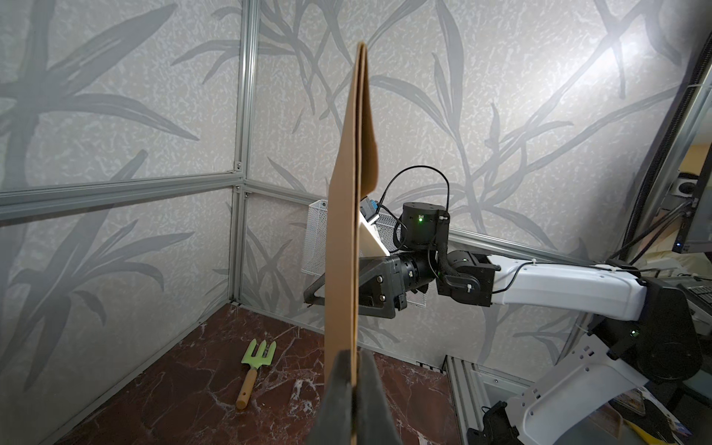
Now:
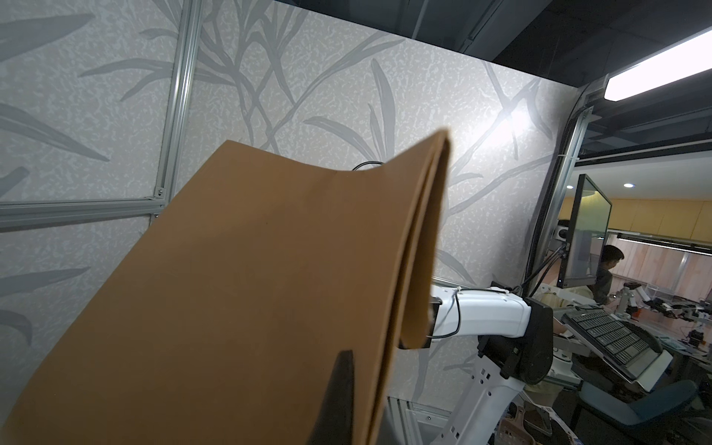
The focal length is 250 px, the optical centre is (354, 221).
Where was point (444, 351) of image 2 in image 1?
[515, 318]
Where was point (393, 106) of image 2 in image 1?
[461, 52]
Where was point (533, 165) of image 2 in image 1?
[648, 103]
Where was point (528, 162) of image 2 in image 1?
[640, 100]
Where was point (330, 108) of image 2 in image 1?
[390, 64]
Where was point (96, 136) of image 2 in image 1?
[188, 118]
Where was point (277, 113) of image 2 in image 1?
[336, 77]
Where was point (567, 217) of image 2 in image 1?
[697, 168]
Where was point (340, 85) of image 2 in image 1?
[401, 36]
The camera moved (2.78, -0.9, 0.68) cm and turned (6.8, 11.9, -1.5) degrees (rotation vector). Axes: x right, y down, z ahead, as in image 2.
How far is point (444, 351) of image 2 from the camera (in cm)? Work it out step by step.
In image 1: (515, 318)
Lens distortion: small, but non-square pixels can throw off triangulation
Depth ≈ 74.5 cm
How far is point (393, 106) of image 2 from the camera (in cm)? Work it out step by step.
In image 1: (461, 52)
Lens distortion: small, but non-square pixels can throw off triangulation
Depth ≈ 67.7 cm
